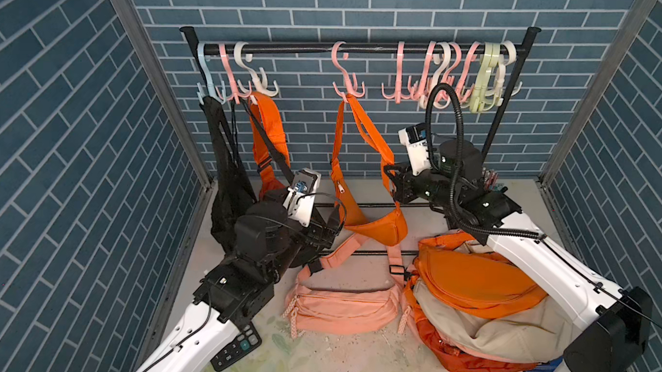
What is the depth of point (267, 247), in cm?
49.6
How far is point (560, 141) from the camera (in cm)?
114.8
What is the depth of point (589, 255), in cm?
105.3
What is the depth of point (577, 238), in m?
1.110
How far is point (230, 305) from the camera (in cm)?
46.7
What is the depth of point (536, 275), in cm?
52.0
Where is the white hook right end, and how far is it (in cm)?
(508, 52), 65.6 cm
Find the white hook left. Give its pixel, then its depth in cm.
(256, 85), 72.6 cm
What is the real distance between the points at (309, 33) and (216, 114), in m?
0.344
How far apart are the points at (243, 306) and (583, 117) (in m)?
1.072
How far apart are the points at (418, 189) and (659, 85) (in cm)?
62.6
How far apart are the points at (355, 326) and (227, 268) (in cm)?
44.3
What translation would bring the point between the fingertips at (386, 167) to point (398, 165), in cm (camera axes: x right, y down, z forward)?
2.2, 0.3, -5.5
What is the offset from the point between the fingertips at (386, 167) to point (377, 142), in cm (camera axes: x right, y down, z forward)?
-2.1, -4.8, -3.3
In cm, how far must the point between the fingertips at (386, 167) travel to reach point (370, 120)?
10.4
